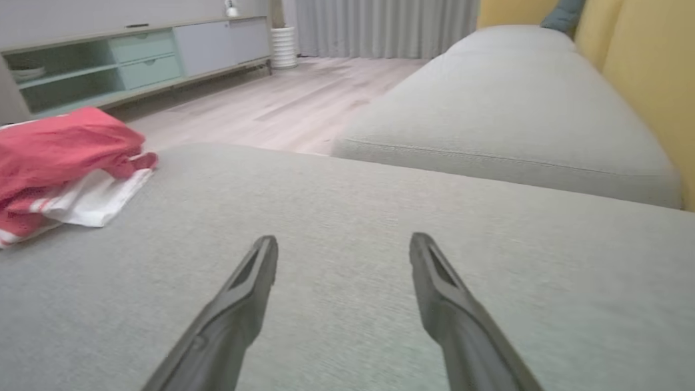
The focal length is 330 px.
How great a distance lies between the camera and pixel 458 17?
10.922 feet

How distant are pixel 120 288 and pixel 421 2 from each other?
3.839 metres

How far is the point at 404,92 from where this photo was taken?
2.553ft

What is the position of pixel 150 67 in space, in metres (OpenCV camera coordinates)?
(-1.264, -0.819, 2.107)

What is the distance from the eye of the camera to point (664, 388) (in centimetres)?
14.7

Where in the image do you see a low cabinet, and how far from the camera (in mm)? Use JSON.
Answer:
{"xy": [112, 65], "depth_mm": 1919}

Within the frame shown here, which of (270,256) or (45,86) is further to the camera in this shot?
(45,86)

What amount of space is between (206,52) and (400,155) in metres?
2.418

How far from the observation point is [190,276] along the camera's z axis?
0.780ft

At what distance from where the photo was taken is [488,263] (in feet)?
0.750

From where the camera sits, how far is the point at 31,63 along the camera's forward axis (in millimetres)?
1656

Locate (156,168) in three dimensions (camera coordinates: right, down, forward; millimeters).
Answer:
(-260, -37, 442)

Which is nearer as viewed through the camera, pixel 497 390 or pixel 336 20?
pixel 497 390

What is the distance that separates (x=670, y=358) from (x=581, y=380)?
2.09 inches

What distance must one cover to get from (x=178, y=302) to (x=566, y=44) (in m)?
1.809

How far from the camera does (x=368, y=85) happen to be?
255.8 centimetres

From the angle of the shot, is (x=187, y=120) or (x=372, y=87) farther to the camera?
(x=372, y=87)

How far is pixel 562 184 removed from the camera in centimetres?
47.9
